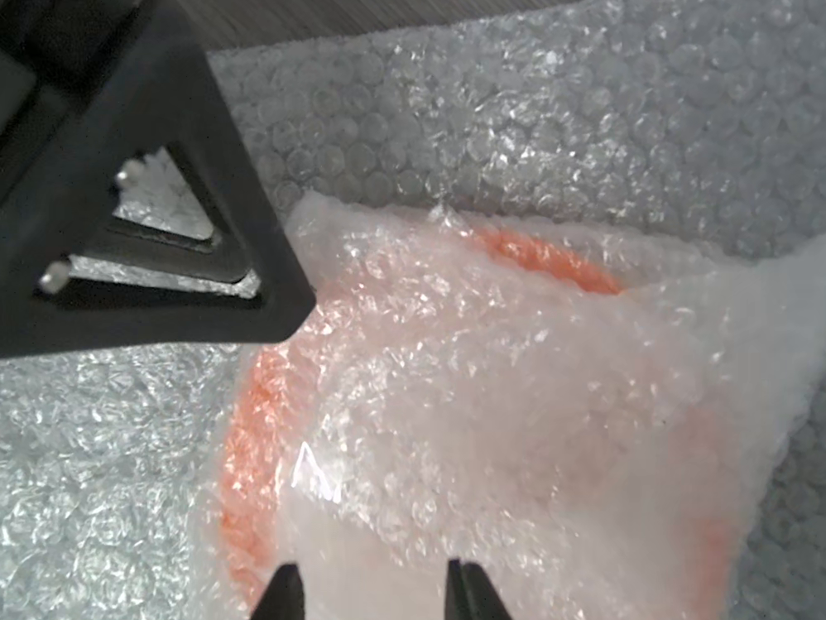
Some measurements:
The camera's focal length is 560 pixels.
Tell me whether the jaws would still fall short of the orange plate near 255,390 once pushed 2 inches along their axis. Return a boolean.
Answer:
True
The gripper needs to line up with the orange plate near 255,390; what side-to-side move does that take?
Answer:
Left by 1.8 inches
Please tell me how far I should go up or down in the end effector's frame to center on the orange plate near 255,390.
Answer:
Down by 0.8 inches
